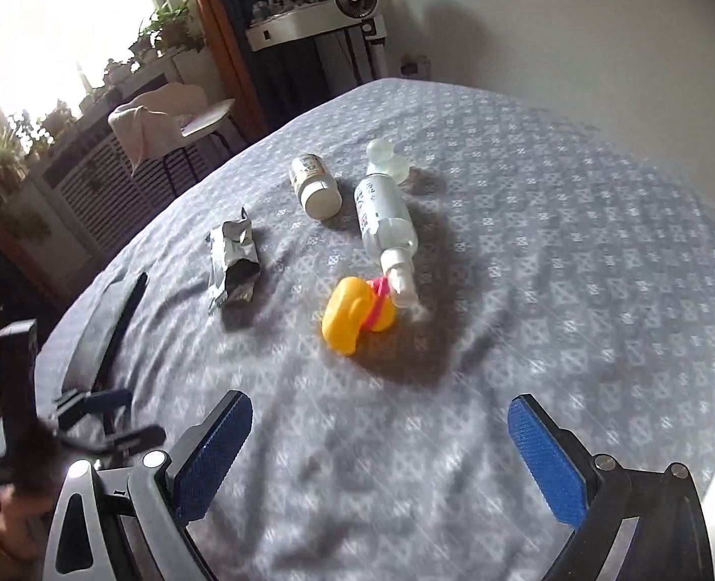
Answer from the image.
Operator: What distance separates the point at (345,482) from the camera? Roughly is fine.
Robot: 153mm
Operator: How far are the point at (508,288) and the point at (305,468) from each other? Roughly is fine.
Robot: 179mm
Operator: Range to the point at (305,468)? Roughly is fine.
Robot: 162mm
